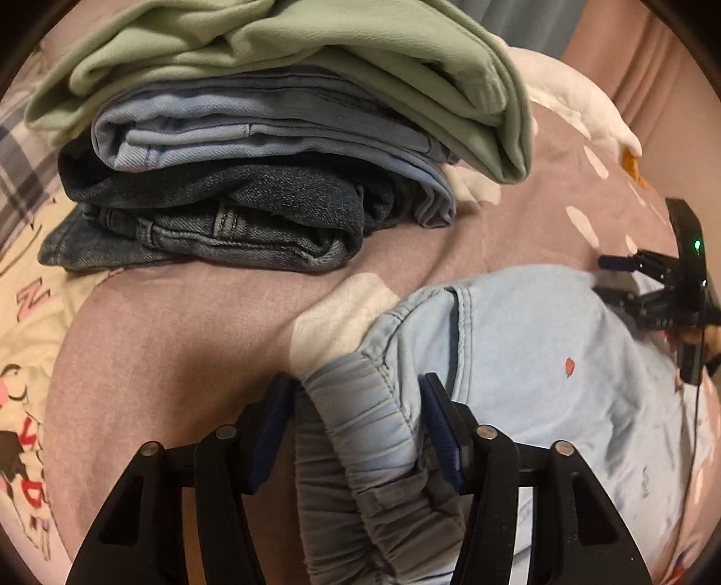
i need the depth for pixel (419, 479) -> approximately 8.0 centimeters
Calculate the distance from pixel (193, 276) to pixel (399, 386). -> approximately 10.6 centimeters
the depth at pixel (526, 354)? -> approximately 12.2 centimeters
How far does the camera sit from pixel (193, 276)? -> approximately 11.6 centimeters
Check whether the distance from the camera to pixel (435, 265) is below 40 centimeters. Answer yes or no. -> yes
